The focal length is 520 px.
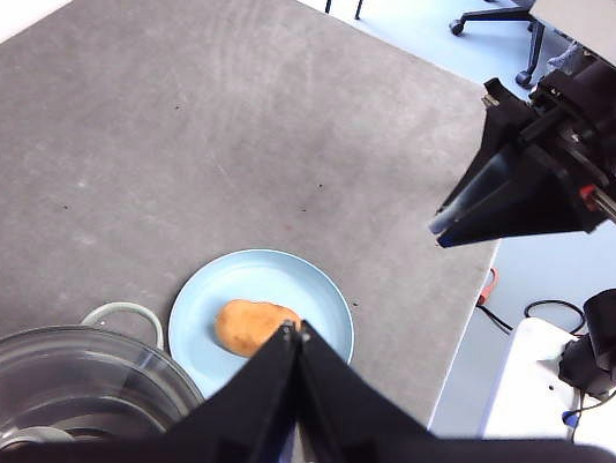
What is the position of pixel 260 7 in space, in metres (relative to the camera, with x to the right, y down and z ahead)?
(-0.085, -0.399, 0.935)

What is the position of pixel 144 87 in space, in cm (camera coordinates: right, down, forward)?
(-24.3, -21.5, 77.6)

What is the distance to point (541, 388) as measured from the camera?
24.55 inches

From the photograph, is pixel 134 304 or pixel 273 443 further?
pixel 134 304

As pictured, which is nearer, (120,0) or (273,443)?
(273,443)

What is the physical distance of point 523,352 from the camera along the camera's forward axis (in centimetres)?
65.3

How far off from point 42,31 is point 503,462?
36.63 inches

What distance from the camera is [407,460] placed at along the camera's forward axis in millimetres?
54

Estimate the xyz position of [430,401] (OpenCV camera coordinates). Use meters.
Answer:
(0.133, 0.184, 0.574)

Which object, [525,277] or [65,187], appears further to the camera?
[525,277]

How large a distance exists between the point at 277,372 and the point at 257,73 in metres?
0.787

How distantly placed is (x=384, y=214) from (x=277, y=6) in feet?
1.560

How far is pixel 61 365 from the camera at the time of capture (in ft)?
1.392

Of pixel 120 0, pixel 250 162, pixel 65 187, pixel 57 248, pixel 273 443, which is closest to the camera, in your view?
pixel 273 443

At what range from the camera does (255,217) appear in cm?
67.7

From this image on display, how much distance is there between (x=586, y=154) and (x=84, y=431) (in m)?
0.424

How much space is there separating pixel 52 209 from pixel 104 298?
0.142 m

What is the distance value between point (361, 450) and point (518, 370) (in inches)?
25.27

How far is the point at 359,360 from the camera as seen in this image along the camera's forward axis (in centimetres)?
58.9

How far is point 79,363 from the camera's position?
428 millimetres

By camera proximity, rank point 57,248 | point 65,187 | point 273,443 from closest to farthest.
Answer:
point 273,443 → point 57,248 → point 65,187

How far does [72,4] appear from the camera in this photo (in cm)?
85.7

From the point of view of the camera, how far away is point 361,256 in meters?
0.669
